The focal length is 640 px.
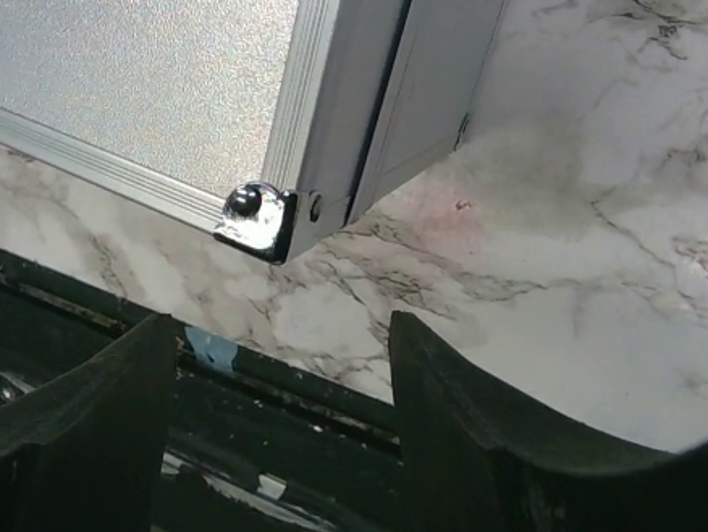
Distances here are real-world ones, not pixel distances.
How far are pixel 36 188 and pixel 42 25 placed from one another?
10.44 inches

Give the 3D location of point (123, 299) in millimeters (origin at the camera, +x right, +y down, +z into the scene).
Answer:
(-137, 20, 368)

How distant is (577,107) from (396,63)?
0.442 feet

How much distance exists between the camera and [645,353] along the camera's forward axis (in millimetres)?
265

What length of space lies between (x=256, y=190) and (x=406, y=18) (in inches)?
1.86

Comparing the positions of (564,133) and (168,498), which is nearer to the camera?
(564,133)

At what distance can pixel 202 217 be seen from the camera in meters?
0.128

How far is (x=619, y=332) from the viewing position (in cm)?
26.6

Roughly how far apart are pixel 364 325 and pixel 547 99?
131 mm

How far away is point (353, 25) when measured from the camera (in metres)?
0.109

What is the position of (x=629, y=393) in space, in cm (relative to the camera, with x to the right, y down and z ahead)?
(11.3, 5.3, 27.3)

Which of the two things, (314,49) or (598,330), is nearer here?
(314,49)

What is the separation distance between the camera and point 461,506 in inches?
3.03

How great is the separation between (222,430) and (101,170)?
261 millimetres

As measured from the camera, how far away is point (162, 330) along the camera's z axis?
0.127m

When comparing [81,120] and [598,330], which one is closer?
[81,120]

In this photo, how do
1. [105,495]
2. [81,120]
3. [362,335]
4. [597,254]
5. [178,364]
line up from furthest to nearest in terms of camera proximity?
[178,364], [362,335], [597,254], [81,120], [105,495]

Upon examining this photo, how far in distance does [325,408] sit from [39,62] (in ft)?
0.800

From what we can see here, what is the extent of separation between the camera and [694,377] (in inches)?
10.27

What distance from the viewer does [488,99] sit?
0.255m

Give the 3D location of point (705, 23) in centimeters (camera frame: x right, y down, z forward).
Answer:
(12.0, -8.3, 22.1)

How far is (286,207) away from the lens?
121mm

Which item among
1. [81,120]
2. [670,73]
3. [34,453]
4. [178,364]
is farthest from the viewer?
[178,364]
